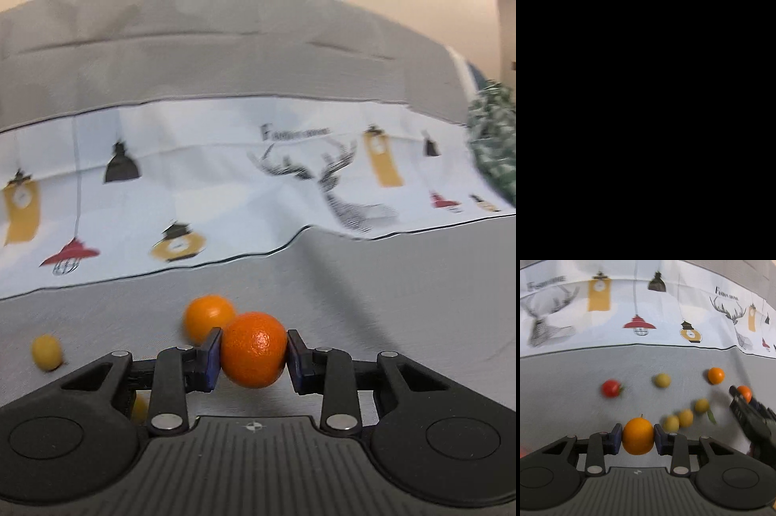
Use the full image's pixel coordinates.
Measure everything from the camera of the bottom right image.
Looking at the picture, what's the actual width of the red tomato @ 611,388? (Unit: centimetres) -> 4 centimetres
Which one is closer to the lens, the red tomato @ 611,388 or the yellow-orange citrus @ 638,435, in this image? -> the yellow-orange citrus
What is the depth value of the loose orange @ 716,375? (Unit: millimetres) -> 283 millimetres
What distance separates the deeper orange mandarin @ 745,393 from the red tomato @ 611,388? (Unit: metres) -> 0.25 metres
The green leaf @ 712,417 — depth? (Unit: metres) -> 0.26 metres
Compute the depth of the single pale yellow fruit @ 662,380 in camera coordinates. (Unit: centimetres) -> 26 centimetres
